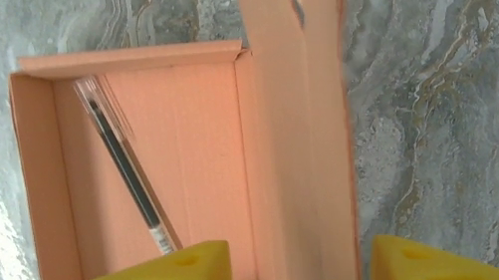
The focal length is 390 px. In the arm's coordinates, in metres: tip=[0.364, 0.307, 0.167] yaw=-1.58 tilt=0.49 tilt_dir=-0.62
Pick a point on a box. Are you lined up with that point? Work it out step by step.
Box: pixel (240, 140)
Going straight down, the gripper lands at: (226, 157)
Error right in the image ≈ 0.009 m
Error up in the image ≈ 0.010 m
Image right, in the arm's axes = (cos(yaw), sin(yaw)) = (cos(-1.58), sin(-1.58)) = (-0.009, -1.000)
Image up, in the arm's axes = (-sin(yaw), cos(yaw)) = (1.000, -0.009)
Move = error right * image right + error up * image up = 0.009 * (-0.009, -1.000) + 0.010 * (1.000, -0.009) = (0.010, -0.009) m
Target = tip + move = (0.364, 0.307) + (0.010, -0.009) = (0.374, 0.298) m
Length of the move = sqrt(0.010^2 + (-0.009)^2) = 0.013 m
Lined up (within 0.02 m)? 0.013 < 0.02, so yes
